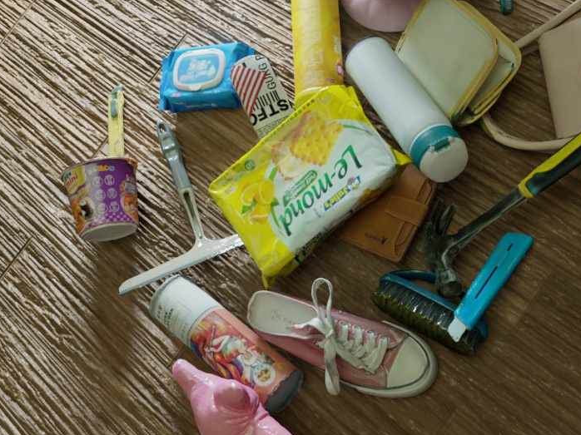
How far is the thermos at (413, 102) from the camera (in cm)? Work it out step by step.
Opposite edges: (356, 42), (456, 176)
Real size across the view ≈ 20.7 cm
Apparent size = √((456 - 356)² + (176 - 42)²) = 167 px
Focal length ≈ 760 px
Distance from the camera = focal length × real size / apparent size = 760 × 20.7 / 167 = 94.2 cm
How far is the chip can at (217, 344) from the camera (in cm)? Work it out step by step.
Opposite edges: (158, 288), (292, 397)
Real size across the view ≈ 22.0 cm
Apparent size = √((292 - 158)² + (397 - 288)²) = 173 px
Distance from the camera = focal length × real size / apparent size = 760 × 22.0 / 173 = 96.6 cm
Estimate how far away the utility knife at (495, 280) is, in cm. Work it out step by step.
Opposite edges: (522, 234), (451, 337)
Real size across the view ≈ 14.3 cm
Apparent size = √((522 - 451)² + (337 - 234)²) = 125 px
Distance from the camera = focal length × real size / apparent size = 760 × 14.3 / 125 = 86.9 cm
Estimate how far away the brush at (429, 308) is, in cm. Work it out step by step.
Opposite edges: (380, 277), (485, 340)
Real size across the view ≈ 14.4 cm
Apparent size = √((485 - 380)² + (340 - 277)²) = 122 px
Distance from the camera = focal length × real size / apparent size = 760 × 14.4 / 122 = 89.7 cm
